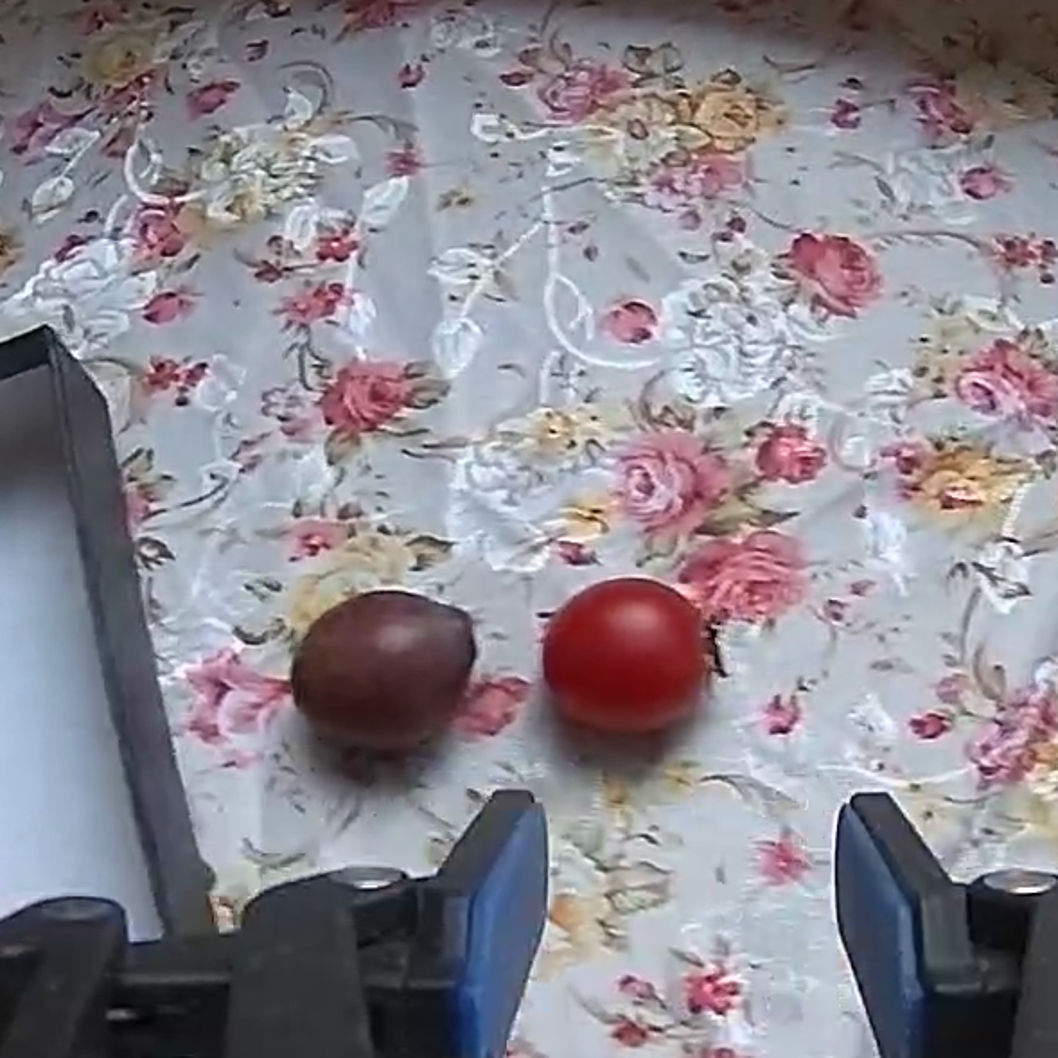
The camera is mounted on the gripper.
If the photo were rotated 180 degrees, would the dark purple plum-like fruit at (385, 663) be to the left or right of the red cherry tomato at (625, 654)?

right

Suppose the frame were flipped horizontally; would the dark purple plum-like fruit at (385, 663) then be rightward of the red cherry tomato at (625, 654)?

yes

